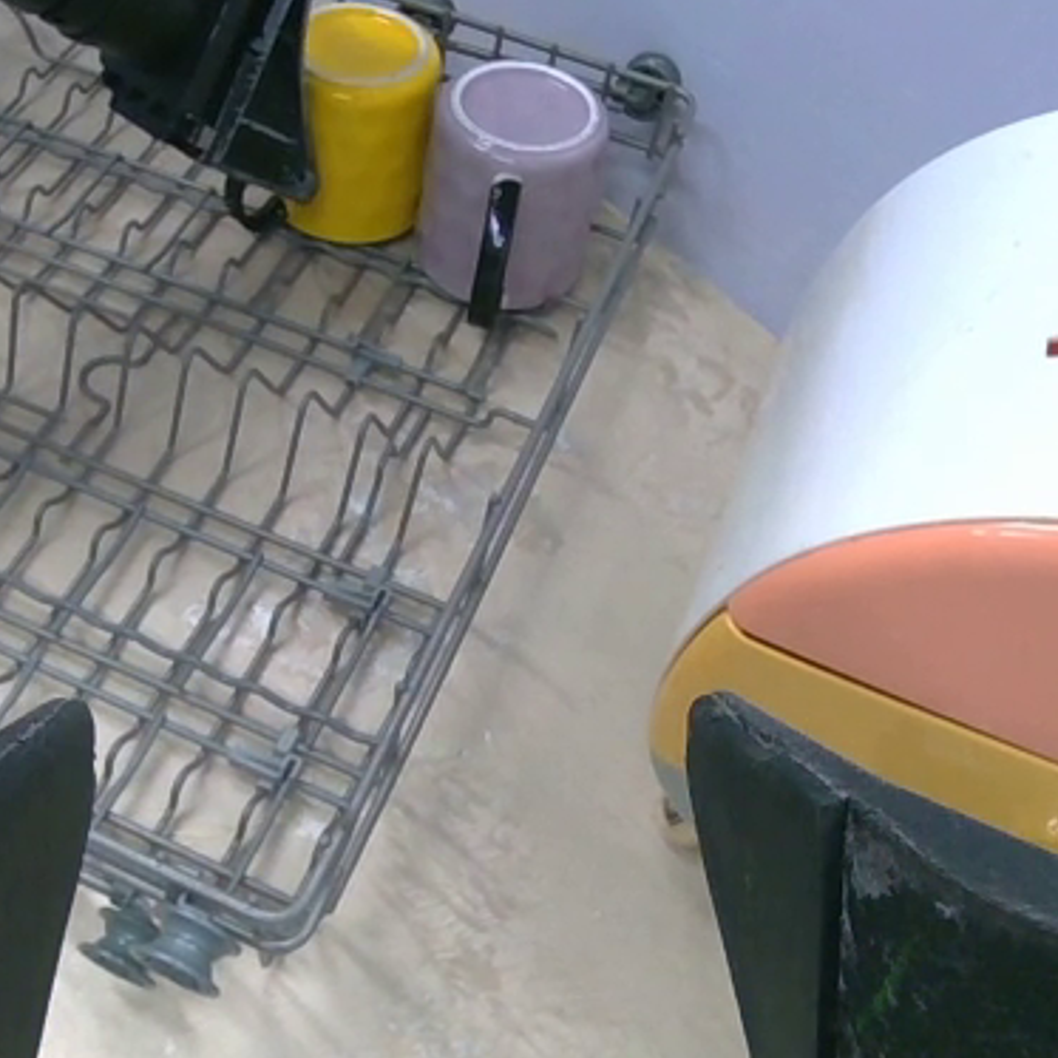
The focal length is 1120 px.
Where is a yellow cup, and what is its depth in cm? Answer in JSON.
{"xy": [372, 58], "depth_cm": 53.0}
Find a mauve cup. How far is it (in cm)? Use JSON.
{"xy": [511, 191], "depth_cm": 50.0}
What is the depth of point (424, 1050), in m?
0.397
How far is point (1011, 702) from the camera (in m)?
0.264
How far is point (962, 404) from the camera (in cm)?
26.4
